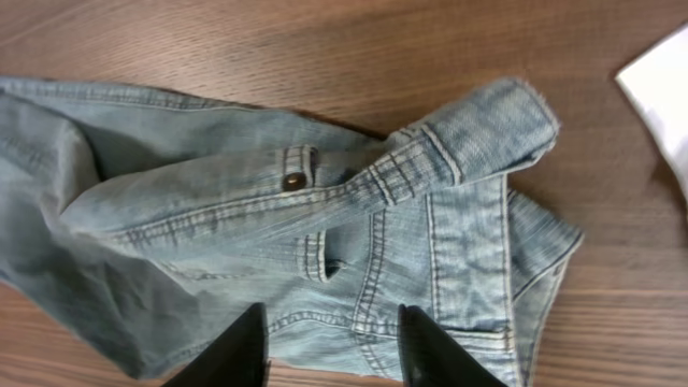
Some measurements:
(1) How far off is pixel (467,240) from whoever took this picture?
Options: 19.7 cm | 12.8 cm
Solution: 19.7 cm
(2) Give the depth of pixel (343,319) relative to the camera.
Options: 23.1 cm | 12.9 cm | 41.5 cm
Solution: 23.1 cm
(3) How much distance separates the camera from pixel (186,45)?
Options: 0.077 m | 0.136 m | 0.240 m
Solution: 0.240 m
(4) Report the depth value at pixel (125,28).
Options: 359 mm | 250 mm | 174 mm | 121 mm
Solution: 250 mm
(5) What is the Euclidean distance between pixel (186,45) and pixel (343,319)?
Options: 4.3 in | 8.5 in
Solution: 8.5 in
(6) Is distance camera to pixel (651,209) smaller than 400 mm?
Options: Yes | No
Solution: Yes
